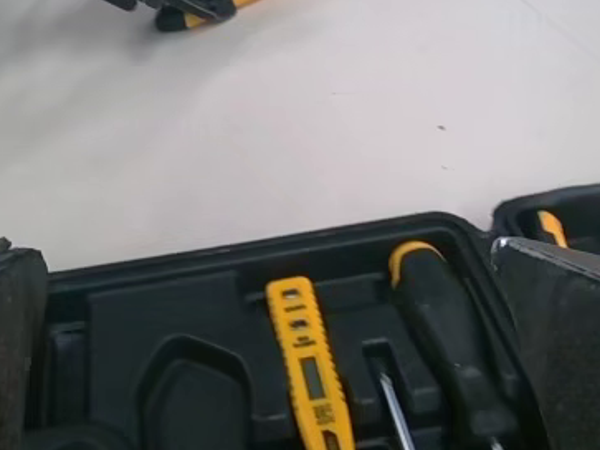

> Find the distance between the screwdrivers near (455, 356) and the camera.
0.234m
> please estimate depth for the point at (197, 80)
0.383m
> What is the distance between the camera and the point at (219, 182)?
0.329m
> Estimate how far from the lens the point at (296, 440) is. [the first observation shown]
0.224m
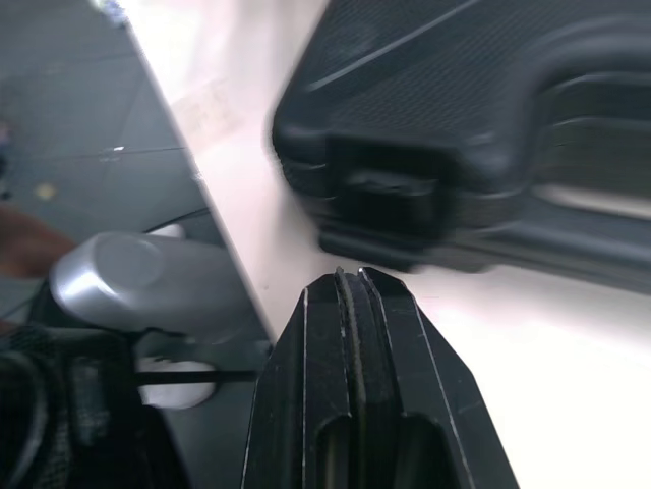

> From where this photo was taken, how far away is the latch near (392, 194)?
0.104m
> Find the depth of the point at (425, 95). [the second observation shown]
0.094m
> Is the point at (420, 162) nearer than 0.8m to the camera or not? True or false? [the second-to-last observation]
true
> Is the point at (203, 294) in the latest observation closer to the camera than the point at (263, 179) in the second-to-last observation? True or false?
false
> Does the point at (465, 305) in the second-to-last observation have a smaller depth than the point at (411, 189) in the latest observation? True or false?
false
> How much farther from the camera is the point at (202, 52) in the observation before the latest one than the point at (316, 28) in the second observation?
0.286m
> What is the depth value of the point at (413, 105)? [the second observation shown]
0.094m
